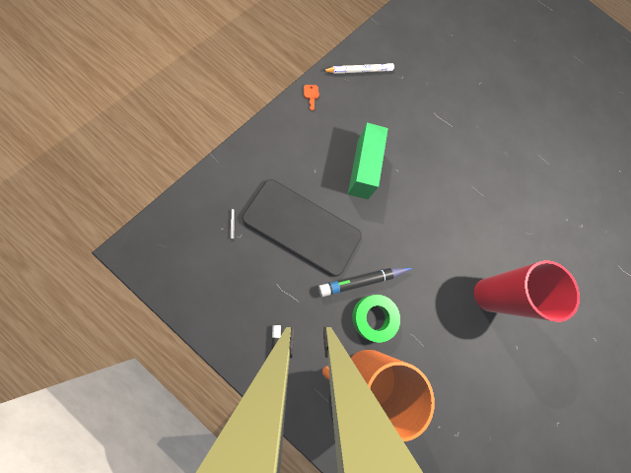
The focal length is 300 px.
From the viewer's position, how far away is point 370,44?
51.9 centimetres

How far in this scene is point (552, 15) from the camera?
60.0 centimetres

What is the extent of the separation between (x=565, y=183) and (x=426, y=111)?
0.27 meters

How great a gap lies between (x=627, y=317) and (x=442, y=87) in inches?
18.42

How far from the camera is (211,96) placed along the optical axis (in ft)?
4.00

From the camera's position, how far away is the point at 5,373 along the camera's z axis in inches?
35.52

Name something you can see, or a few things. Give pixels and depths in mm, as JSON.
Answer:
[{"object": "phone", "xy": [302, 228], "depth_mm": 414}, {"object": "mug", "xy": [396, 390], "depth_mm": 373}, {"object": "block", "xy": [368, 162], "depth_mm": 408}, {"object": "battery", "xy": [275, 334], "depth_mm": 374}, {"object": "cup", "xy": [542, 289], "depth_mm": 379}, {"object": "marker", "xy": [360, 281], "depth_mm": 399}]

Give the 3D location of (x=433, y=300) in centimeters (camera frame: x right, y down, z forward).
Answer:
(16.7, 9.0, 42.3)

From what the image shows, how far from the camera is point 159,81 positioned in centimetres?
120.5

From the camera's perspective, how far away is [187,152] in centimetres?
114.9

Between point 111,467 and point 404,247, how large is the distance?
661mm

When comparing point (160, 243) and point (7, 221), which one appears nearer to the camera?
point (160, 243)

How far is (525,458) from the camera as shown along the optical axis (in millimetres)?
389

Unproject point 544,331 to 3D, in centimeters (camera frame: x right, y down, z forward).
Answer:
(33.4, 13.9, 43.4)

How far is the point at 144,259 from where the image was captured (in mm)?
384

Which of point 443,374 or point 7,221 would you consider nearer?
point 443,374

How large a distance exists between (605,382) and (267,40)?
153.7 centimetres

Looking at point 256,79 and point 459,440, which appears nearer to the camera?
point 459,440
